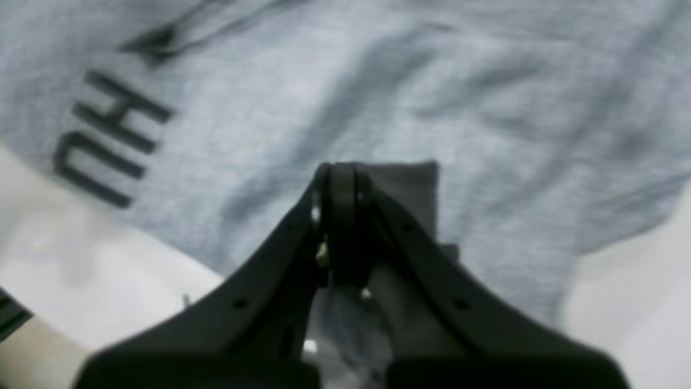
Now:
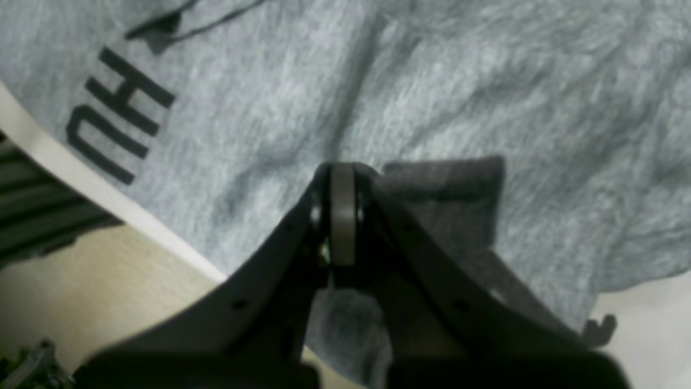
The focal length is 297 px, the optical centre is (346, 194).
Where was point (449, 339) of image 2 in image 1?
on the gripper
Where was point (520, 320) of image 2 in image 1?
on the gripper
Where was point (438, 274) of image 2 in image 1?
on the gripper
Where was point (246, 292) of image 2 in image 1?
on the gripper
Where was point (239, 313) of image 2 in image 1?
on the gripper
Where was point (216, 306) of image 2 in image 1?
on the gripper
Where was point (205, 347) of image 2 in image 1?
on the gripper
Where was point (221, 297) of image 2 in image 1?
on the gripper
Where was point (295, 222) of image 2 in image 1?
on the gripper
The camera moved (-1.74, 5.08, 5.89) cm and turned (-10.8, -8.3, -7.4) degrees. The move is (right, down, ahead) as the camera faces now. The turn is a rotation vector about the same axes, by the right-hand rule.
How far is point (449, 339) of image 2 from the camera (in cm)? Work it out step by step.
Same point in image 1: it moves with the camera, so can't triangulate
Depth ≈ 5.5 cm
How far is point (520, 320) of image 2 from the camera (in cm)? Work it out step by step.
Same point in image 1: it moves with the camera, so can't triangulate
Depth ≈ 5.5 cm
